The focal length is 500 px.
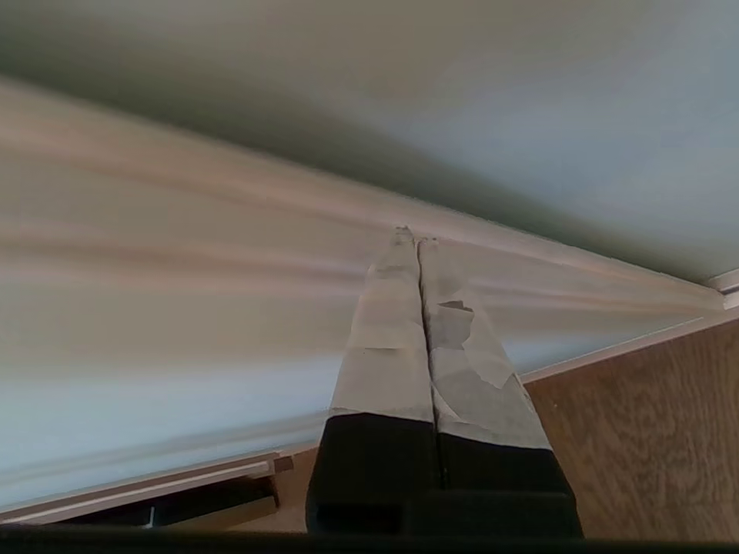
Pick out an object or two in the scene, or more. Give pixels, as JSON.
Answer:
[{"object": "sliding wardrobe door", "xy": [565, 116]}]

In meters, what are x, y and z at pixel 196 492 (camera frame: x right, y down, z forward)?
(-0.445, 0.556, 1.265)

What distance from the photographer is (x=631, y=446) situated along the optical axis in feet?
2.525

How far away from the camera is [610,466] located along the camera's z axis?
786 millimetres

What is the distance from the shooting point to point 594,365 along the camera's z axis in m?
0.815

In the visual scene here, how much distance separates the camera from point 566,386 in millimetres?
843

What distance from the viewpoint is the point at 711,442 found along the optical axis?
70.3 centimetres

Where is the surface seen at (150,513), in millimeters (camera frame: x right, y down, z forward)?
(-508, 550, 1136)

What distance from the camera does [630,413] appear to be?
2.545ft

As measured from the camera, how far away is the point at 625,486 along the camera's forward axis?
77.1 cm

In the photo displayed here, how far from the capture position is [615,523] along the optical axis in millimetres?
774
